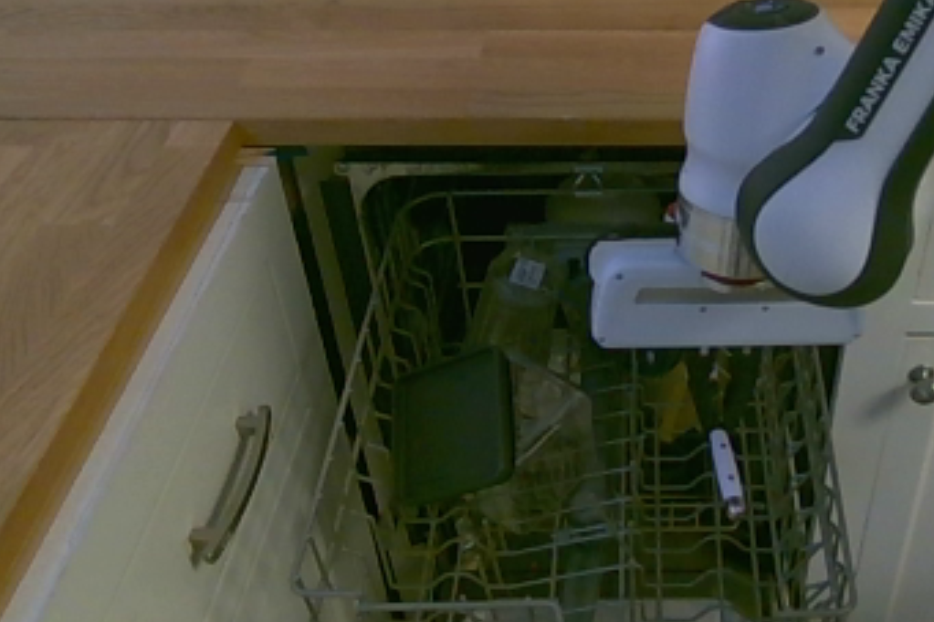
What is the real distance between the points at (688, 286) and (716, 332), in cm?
4.5
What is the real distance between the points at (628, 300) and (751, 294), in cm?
8.7
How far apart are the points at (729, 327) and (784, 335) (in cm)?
4.1
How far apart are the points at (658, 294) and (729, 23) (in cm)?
20.5
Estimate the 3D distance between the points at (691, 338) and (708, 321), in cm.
1.8
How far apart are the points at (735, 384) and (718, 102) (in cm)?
24.7
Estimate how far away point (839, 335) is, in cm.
79.1
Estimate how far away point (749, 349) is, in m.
0.802
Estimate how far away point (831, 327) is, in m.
0.787
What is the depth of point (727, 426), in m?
0.842
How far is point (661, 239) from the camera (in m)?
0.754
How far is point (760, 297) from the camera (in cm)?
77.2
